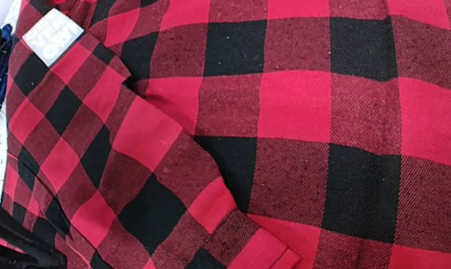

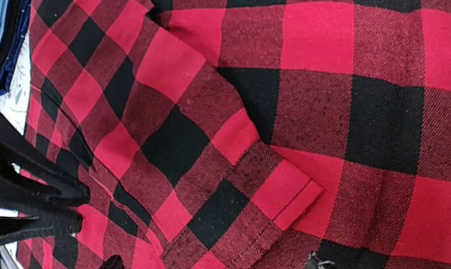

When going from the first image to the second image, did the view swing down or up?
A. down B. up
A. down
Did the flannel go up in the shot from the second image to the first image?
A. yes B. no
B. no
